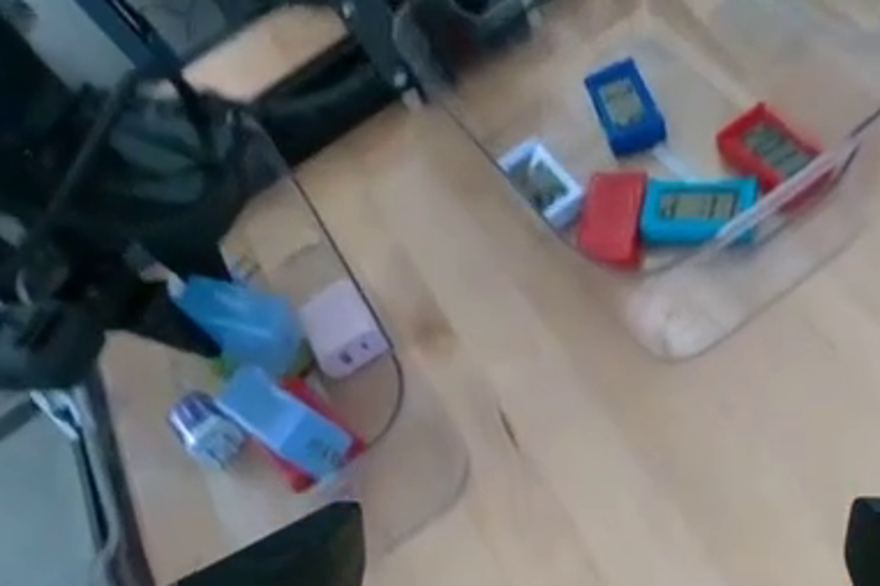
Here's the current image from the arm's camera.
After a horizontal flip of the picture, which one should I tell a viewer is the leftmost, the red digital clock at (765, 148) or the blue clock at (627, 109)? the red digital clock
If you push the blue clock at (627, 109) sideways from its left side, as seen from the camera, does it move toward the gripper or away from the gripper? away from the gripper
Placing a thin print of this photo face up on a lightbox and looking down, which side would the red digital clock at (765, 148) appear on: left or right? right
